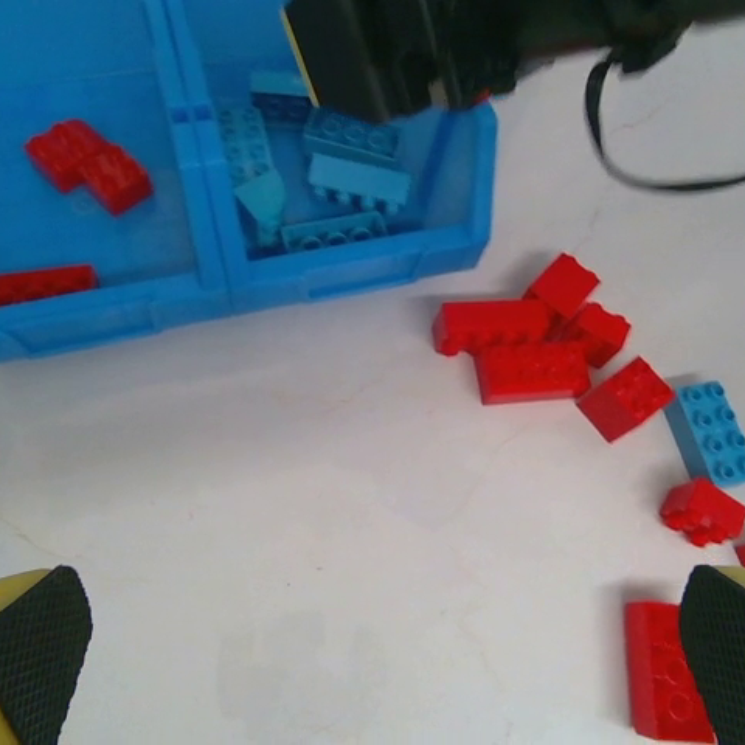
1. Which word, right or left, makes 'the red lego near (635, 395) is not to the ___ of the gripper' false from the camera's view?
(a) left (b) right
(b) right
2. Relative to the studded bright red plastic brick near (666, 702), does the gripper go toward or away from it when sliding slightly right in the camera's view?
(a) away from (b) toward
(b) toward
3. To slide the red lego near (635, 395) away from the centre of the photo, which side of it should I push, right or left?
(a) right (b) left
(b) left
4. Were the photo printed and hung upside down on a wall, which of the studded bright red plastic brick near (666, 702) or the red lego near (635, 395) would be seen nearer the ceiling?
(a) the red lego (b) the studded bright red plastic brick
(b) the studded bright red plastic brick
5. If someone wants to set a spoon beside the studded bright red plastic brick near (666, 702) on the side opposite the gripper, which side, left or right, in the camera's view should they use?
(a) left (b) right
(b) right
